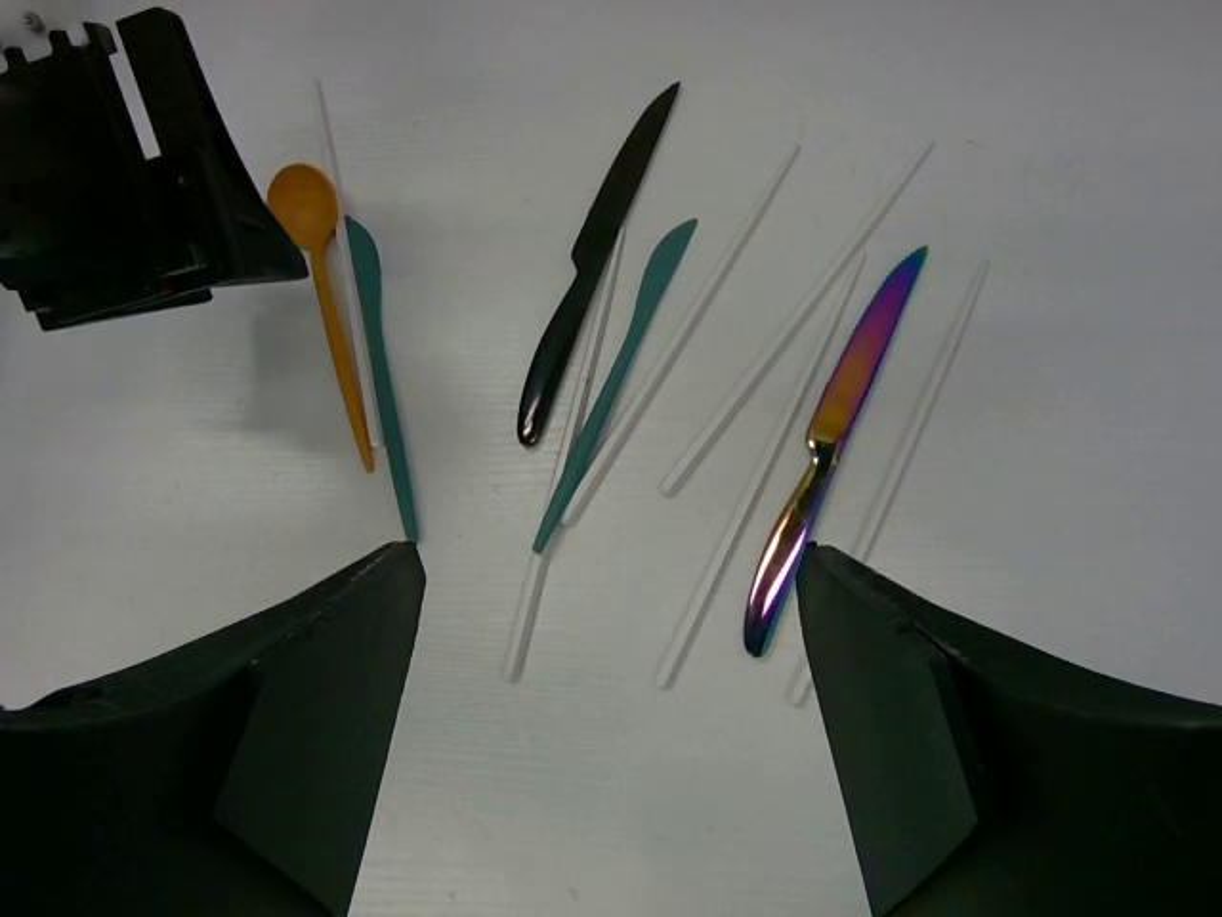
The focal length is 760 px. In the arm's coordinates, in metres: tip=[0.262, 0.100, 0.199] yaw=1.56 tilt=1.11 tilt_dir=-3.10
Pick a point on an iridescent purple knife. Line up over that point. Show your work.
Iridescent purple knife: at (833, 440)
Spot straight below the gripper: (656, 610)
Gap right in the image ≈ 0.083 m
Gap up in the image ≈ 0.077 m
Image right, in the arm's axes = (cos(yaw), sin(yaw)) = (cos(1.56), sin(1.56)) = (0.011, 1.000)
Image up, in the arm's axes = (-sin(yaw), cos(yaw)) = (-1.000, 0.011)
Move = gap right · image right + gap up · image up = 0.083 · (0.011, 1.000) + 0.077 · (-1.000, 0.011) = (-0.076, 0.084) m
Goal = tip + move = (0.262, 0.100) + (-0.076, 0.084) = (0.186, 0.184) m
Length of the move = √((-0.076)² + 0.084²) = 0.113 m
Lined up to begin with (within 0.02 m)? 0.113 ≥ 0.02, so no
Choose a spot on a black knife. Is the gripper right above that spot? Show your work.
Black knife: at (596, 266)
Spot straight below the gripper: (656, 610)
Gap right in the image ≈ -0.027 m
Gap up in the image ≈ 0.172 m
Image right, in the arm's axes = (cos(yaw), sin(yaw)) = (cos(1.56), sin(1.56)) = (0.011, 1.000)
Image up, in the arm's axes = (-sin(yaw), cos(yaw)) = (-1.000, 0.011)
Move = gap right · image right + gap up · image up = -0.027 · (0.011, 1.000) + 0.172 · (-1.000, 0.011) = (-0.172, -0.025) m
Goal = tip + move = (0.262, 0.100) + (-0.172, -0.025) = (0.090, 0.075) m
Length of the move = √((-0.172)² + (-0.025)²) = 0.174 m
Lined up (within 0.02 m)? 0.174 ≥ 0.02, so no
